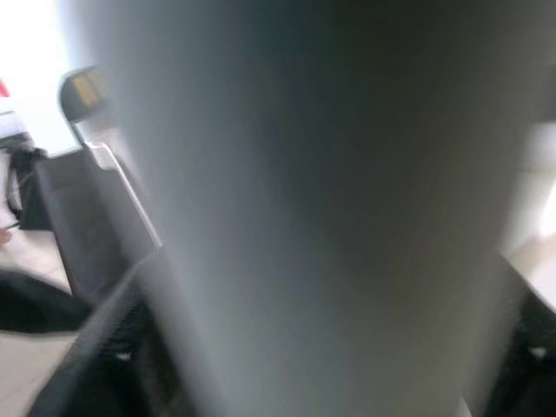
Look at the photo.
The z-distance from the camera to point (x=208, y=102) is 4.2 cm.
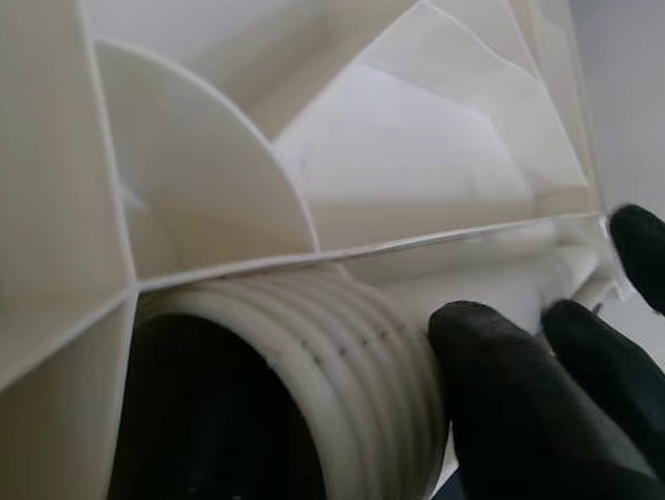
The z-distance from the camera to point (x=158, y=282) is 6.9 cm.
